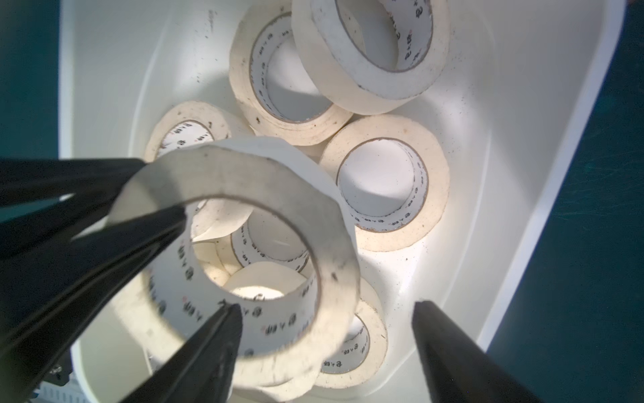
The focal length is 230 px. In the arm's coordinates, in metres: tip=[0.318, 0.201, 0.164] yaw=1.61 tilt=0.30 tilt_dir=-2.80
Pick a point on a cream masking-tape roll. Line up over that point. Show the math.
Cream masking-tape roll: pixel (363, 87)
Where the gripper would land: (321, 324)
Gap right in the picture: about 0.020 m
Gap up in the picture: about 0.106 m
Picture right, in the arm's axes = (cos(yaw), sin(yaw)) = (cos(1.61), sin(1.61)) = (-0.039, 0.999)
Picture up, in the arm's axes = (-sin(yaw), cos(yaw)) = (-0.999, -0.039)
Move = gap right * picture right + gap up * picture up = 0.020 * (-0.039, 0.999) + 0.106 * (-0.999, -0.039) = (-0.107, 0.016) m
New position = tip + move = (0.318, 0.201) + (-0.107, 0.016) = (0.211, 0.217) m
Distance to move = sqrt((-0.107)^2 + 0.016^2) = 0.108 m
Lined up to begin with (within 0.02 m)? 0.108 >= 0.02, so no
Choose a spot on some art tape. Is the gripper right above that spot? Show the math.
Art tape: pixel (195, 123)
Where the gripper would land: (321, 324)
Gap right in the picture: about -0.122 m
Gap up in the picture: about 0.089 m
Picture right, in the arm's axes = (cos(yaw), sin(yaw)) = (cos(1.61), sin(1.61)) = (-0.039, 0.999)
Picture up, in the arm's axes = (-sin(yaw), cos(yaw)) = (-0.999, -0.039)
Move = gap right * picture right + gap up * picture up = -0.122 * (-0.039, 0.999) + 0.089 * (-0.999, -0.039) = (-0.084, -0.125) m
New position = tip + move = (0.318, 0.201) + (-0.084, -0.125) = (0.234, 0.076) m
Distance to move = sqrt((-0.084)^2 + (-0.125)^2) = 0.151 m
Lined up (within 0.02 m)? 0.151 >= 0.02, so no
